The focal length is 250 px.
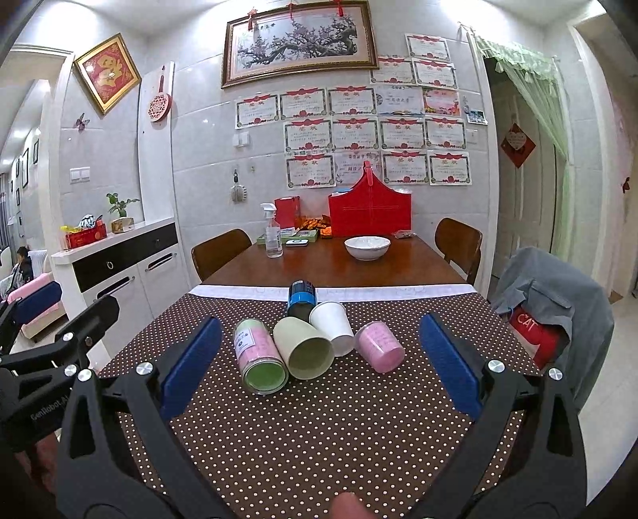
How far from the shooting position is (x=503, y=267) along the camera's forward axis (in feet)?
6.60

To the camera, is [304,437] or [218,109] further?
[218,109]

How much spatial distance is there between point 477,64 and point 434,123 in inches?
24.40

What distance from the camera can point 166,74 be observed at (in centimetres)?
122.3

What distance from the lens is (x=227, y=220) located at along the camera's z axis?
1512 mm

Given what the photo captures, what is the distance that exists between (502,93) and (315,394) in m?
2.72

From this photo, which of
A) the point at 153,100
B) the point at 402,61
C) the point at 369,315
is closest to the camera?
the point at 369,315

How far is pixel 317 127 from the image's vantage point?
129.7 centimetres

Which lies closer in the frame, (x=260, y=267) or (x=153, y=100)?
(x=260, y=267)

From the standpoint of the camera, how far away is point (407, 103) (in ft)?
3.90

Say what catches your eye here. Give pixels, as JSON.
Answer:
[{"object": "chair", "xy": [554, 315]}]

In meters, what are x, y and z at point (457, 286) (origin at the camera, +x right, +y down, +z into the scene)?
(0.383, 0.109, 0.603)

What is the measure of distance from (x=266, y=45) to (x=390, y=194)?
123.4cm

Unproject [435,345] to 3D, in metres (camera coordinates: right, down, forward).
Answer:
(0.051, 0.043, 0.094)

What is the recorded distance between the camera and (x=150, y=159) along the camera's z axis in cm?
142.6

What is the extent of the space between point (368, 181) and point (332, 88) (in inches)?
24.82

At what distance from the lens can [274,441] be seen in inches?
9.36

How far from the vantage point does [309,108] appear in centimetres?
126.8
